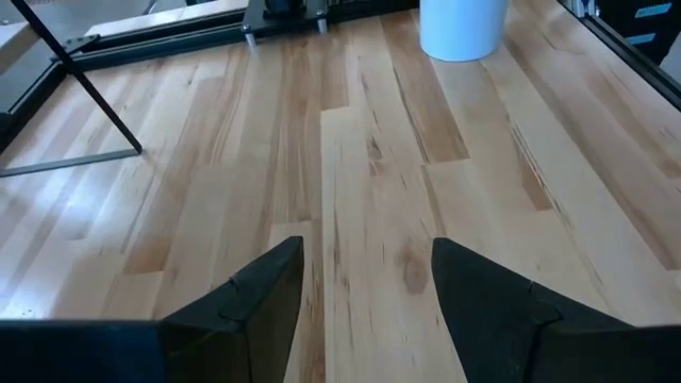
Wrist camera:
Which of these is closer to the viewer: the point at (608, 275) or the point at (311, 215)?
point at (608, 275)
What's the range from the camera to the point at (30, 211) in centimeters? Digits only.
36.0
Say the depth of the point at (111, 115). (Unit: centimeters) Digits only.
35.1
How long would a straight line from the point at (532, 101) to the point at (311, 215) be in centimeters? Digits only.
24.5
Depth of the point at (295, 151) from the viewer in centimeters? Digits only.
35.0
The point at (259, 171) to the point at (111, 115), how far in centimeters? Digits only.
16.7
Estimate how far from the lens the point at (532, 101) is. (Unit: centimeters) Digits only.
33.8
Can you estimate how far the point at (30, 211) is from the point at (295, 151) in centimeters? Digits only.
28.8
